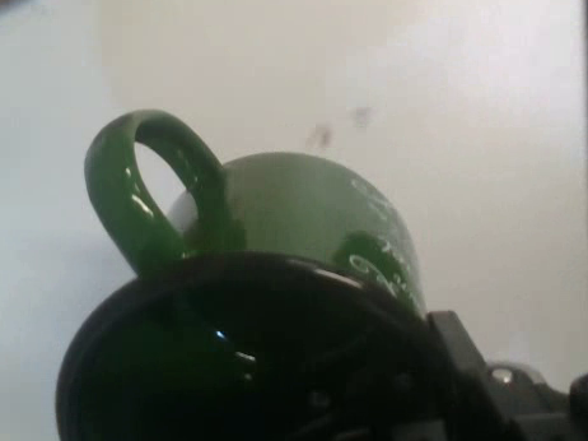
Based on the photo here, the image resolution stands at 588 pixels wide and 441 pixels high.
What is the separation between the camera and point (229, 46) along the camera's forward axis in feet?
1.199

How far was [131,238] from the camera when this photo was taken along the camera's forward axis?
142 mm

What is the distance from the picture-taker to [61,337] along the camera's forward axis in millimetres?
366

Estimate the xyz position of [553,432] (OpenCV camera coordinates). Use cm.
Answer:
(3.7, 3.1, 11.2)

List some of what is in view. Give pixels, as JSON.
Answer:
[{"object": "green mug", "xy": [260, 306]}]

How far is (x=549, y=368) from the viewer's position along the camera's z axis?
1.203 feet

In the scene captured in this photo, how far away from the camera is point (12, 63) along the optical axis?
1.198 ft

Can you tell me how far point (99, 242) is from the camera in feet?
1.198

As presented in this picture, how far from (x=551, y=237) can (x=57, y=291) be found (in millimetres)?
235

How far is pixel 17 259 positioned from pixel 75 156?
0.185 feet

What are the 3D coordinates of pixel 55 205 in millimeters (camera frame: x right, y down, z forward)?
(-113, -7, 365)

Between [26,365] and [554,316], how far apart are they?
0.251 m

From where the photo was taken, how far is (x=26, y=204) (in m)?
0.365

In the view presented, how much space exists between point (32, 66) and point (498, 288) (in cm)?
24.4

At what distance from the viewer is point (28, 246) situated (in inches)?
14.38
